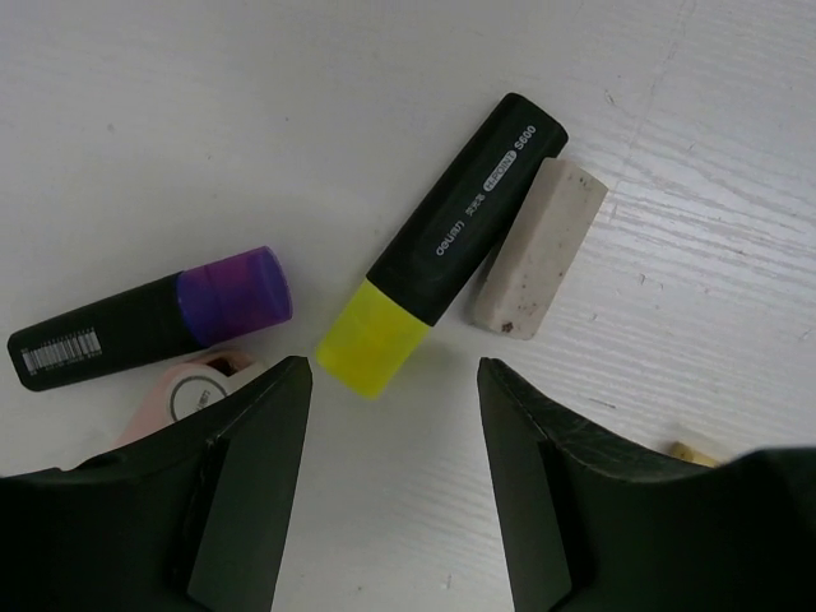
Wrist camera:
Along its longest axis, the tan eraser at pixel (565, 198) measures 5.4 cm.
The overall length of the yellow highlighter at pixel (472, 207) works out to 10.3 cm.
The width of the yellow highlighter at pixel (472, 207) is 2.6 cm.
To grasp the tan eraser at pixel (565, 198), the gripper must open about 2.2 cm.
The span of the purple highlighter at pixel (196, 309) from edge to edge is 2.5 cm.
